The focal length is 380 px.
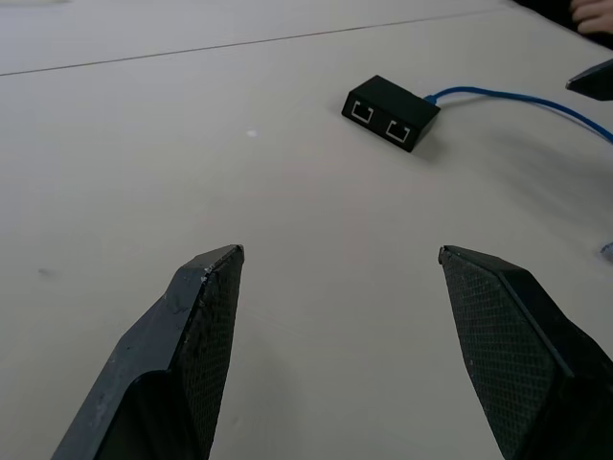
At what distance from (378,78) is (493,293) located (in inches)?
9.35

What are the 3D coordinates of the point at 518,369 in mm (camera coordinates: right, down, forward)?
(37, 24, 66)

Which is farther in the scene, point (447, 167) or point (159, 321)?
point (447, 167)

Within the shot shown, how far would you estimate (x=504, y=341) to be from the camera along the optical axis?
7.0 centimetres

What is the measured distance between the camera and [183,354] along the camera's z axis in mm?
61

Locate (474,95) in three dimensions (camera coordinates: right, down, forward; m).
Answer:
(0.150, -0.121, 0.336)

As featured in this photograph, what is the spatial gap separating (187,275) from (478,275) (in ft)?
0.199

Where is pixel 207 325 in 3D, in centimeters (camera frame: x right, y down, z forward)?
(-1.9, 1.8, 7.0)

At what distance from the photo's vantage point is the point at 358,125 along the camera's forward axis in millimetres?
263

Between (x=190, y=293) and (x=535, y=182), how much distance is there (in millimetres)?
277

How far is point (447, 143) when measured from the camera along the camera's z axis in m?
0.274

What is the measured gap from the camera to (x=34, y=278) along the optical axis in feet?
0.436

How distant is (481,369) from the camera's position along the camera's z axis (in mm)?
77

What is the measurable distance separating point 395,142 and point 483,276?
189 millimetres

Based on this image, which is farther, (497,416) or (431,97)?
(431,97)

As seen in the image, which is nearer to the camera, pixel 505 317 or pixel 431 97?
pixel 505 317

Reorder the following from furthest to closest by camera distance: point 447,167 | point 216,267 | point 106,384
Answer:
1. point 447,167
2. point 216,267
3. point 106,384

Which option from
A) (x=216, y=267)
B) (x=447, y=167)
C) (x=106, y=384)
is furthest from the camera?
(x=447, y=167)

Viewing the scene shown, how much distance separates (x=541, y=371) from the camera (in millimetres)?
61

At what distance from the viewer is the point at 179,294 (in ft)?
0.225

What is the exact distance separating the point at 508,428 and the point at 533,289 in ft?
0.084

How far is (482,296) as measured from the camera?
3.11 inches
